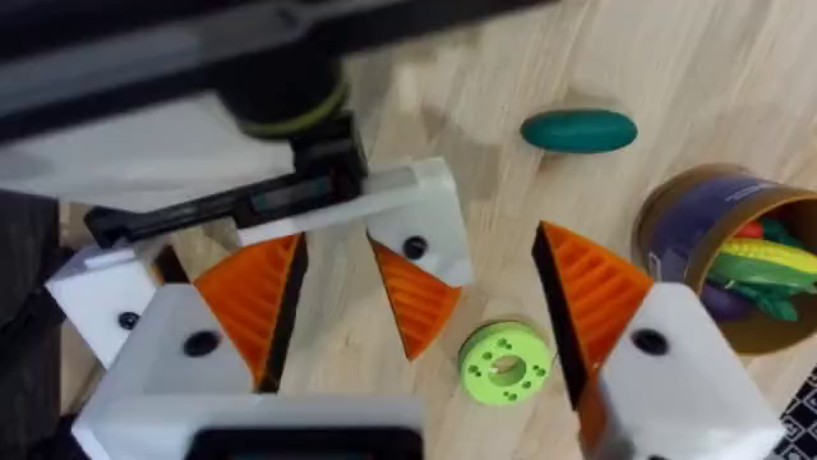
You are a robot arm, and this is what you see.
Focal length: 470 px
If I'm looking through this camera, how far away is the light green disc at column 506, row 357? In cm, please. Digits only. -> 46.5
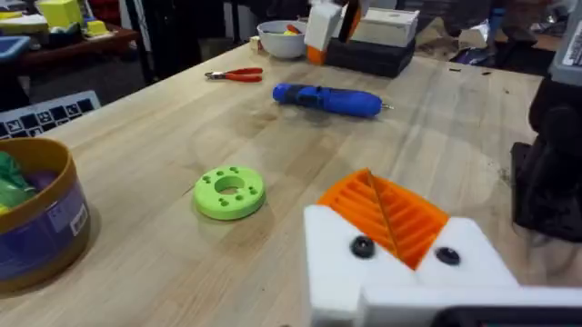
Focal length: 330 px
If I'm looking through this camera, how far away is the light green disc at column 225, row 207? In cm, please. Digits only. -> 38.9
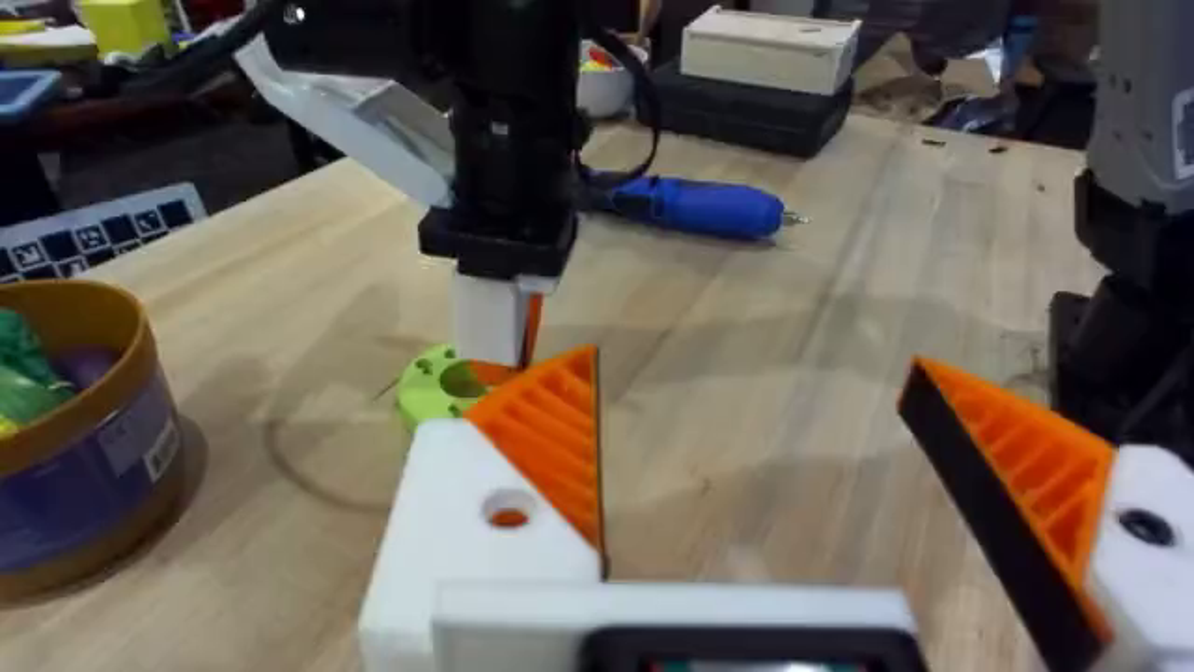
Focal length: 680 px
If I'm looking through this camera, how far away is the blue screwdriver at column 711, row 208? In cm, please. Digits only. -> 59.6
